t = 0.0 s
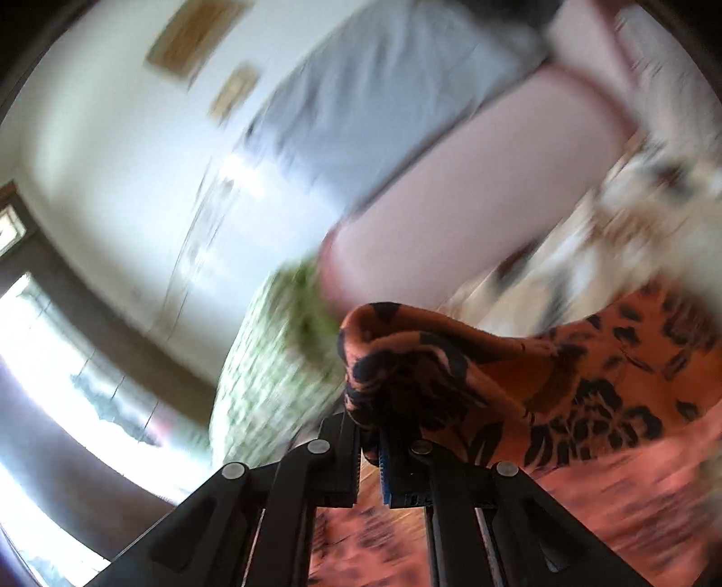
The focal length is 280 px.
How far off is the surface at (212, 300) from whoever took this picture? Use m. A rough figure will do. 0.95
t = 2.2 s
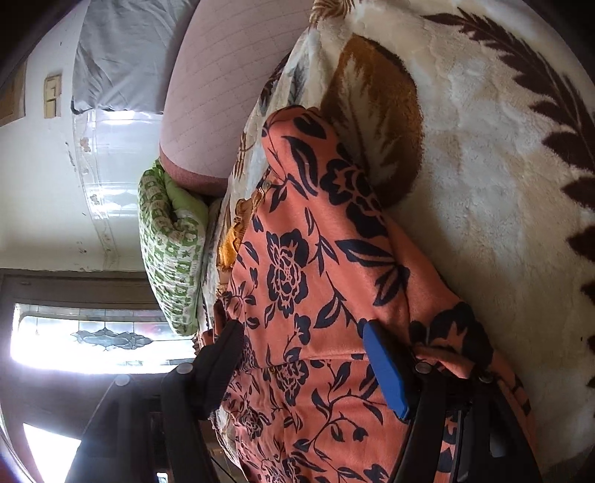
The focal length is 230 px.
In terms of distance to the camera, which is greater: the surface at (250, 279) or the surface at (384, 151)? surface at (250, 279)
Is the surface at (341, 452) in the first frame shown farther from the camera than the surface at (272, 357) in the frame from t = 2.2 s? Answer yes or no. no
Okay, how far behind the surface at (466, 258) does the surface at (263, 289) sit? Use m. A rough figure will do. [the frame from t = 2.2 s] 0.16
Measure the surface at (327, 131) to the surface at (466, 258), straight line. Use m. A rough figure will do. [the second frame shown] 0.11
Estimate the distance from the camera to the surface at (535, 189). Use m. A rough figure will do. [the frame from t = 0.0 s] 0.37
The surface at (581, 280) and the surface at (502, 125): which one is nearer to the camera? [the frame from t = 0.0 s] surface at (581, 280)
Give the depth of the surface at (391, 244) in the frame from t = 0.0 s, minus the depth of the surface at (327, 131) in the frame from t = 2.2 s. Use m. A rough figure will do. 0.36
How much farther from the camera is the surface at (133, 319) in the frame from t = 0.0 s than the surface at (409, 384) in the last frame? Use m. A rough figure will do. 0.94
